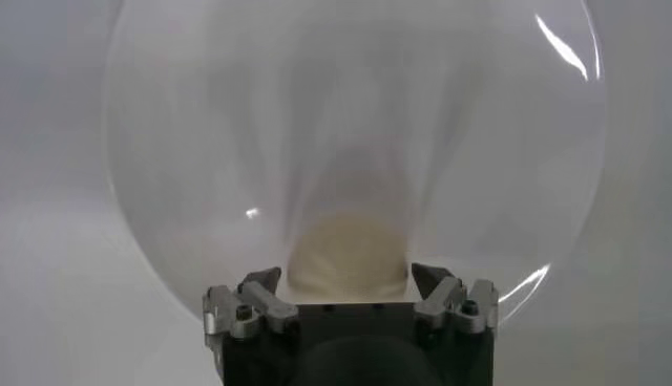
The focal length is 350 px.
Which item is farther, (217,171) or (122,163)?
(217,171)

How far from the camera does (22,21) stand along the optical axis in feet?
0.70

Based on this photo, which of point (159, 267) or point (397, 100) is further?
point (397, 100)

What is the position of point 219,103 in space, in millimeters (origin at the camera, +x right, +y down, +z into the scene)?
(-77, -63, 226)

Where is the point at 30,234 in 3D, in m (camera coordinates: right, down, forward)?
(-0.208, 0.024, 0.232)

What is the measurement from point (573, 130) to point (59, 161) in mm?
353

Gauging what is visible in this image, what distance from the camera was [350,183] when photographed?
245mm

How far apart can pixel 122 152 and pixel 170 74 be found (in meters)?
0.06

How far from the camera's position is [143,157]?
0.697 feet

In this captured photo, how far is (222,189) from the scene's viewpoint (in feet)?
0.77

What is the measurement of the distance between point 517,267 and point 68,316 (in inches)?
12.93

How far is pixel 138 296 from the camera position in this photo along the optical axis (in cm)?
24.5

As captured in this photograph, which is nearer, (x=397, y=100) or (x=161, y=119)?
(x=161, y=119)

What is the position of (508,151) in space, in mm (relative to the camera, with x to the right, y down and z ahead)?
(124, -35, 250)

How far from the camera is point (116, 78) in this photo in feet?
0.65

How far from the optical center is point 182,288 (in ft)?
0.72

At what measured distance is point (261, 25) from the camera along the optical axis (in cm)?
22.1

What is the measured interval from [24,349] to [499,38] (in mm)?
395

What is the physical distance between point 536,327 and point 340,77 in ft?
0.81

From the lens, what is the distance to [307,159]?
24.0 centimetres

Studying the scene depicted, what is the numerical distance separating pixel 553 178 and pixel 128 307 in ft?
1.05
